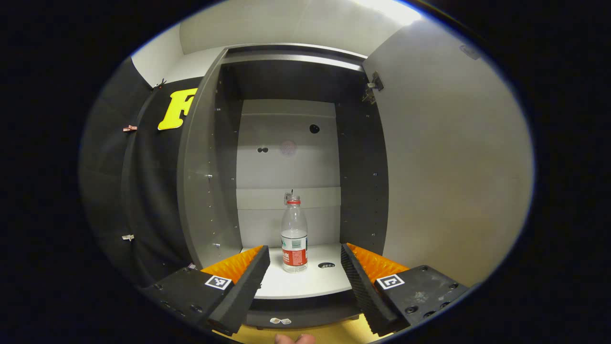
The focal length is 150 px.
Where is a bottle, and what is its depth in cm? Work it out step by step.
Position in the image: (293, 234)
Edge pixels: (280, 233), (307, 233)
Span in the image = 307 - 280 = 27 px
Physical span ~ 6.0 cm
Distance = focal length * physical span / span in the image = 150 * 6.0 / 27 = 33.3 cm
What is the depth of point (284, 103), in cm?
52.3
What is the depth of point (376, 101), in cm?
28.3
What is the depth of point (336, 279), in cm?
27.4
